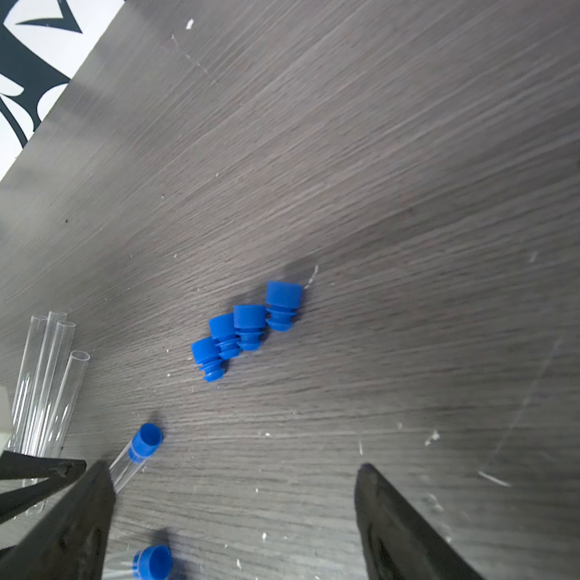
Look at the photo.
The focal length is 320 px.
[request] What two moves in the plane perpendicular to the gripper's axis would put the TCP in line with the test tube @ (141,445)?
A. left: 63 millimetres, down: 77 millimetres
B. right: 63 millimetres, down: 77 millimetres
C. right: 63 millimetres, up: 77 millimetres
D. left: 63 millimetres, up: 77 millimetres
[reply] A
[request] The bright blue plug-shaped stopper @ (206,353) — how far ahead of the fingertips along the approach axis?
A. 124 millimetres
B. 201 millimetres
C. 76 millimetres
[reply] C
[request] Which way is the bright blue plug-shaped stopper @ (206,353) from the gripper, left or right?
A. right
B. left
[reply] B
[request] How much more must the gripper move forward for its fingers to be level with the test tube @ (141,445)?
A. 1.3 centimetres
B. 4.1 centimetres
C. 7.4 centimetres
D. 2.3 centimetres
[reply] C
